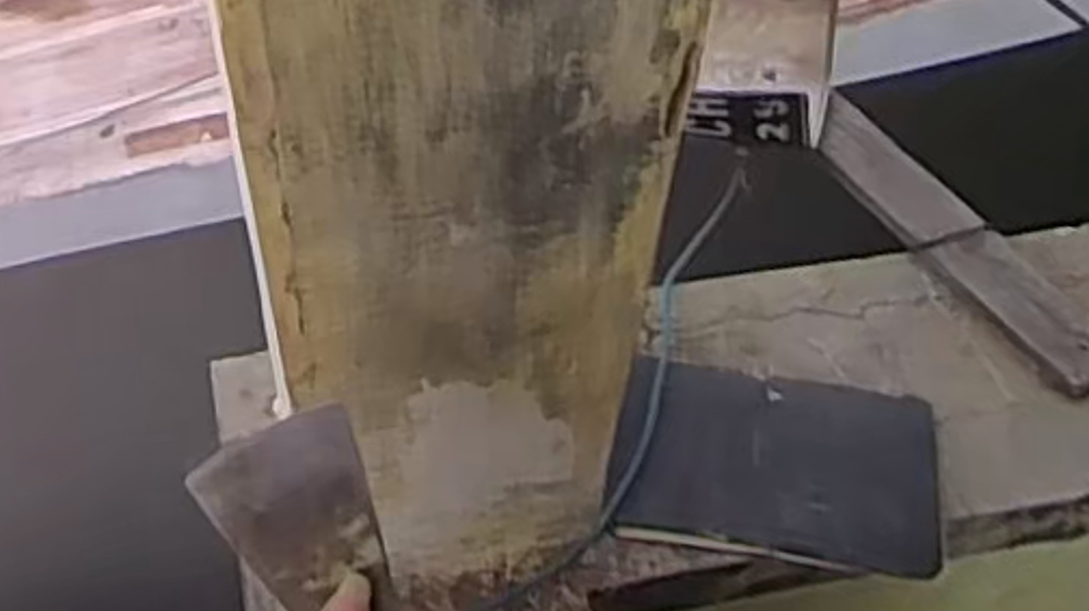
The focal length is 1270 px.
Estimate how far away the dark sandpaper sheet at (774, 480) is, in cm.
88.2
